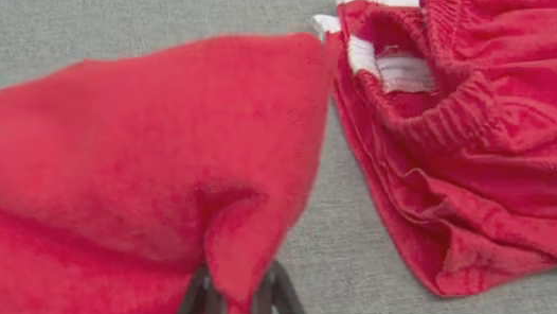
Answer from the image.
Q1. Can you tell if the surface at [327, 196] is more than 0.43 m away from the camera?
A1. no

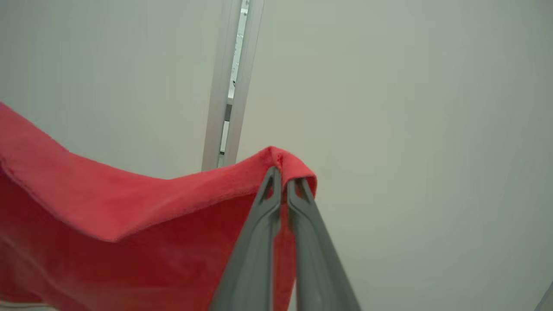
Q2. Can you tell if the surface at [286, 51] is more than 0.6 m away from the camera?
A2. no

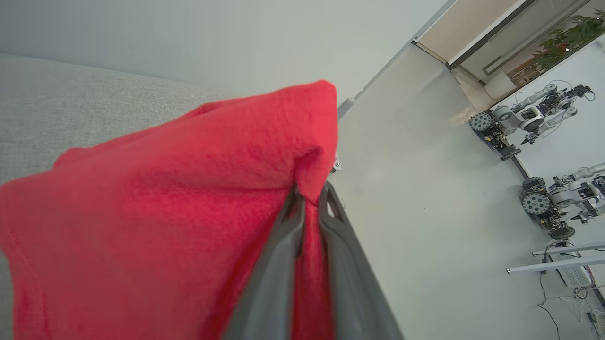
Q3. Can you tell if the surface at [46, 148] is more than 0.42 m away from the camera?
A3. no

